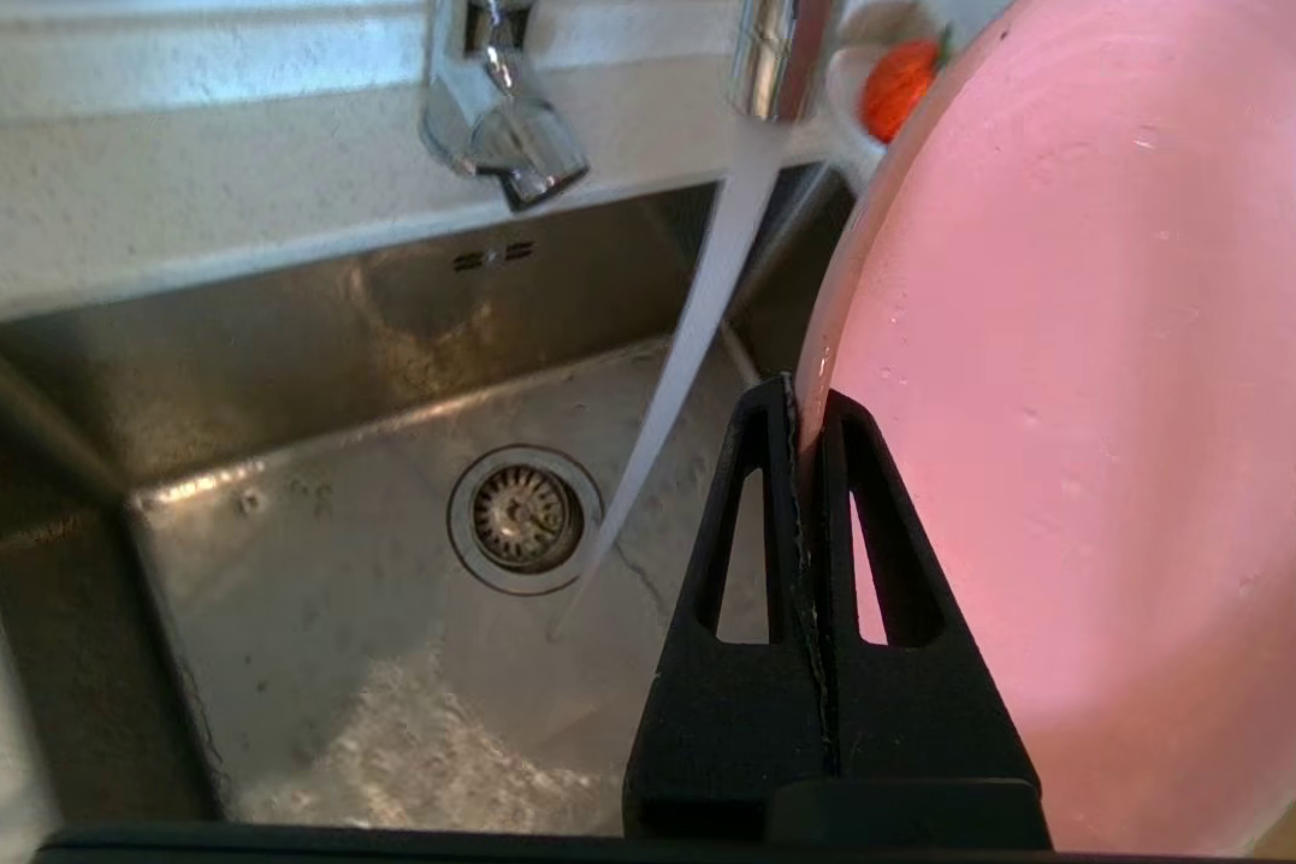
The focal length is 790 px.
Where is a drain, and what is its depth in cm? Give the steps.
Pixel: (525, 509)
Edges: (493, 588), (549, 450)
Apparent size = sqrt((549 - 493)^2 + (588 - 450)^2) = 149 px
Physical size ≈ 11.3 cm
Distance = focal length * physical size / apparent size = 790 * 11.3 / 149 = 59.9 cm
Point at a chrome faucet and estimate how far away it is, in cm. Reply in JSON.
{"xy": [498, 134], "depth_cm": 39.0}
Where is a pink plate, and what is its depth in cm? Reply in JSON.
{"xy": [1140, 320], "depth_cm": 18.8}
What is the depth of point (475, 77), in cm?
38.9
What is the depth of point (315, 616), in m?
0.519
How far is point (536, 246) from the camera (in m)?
0.485
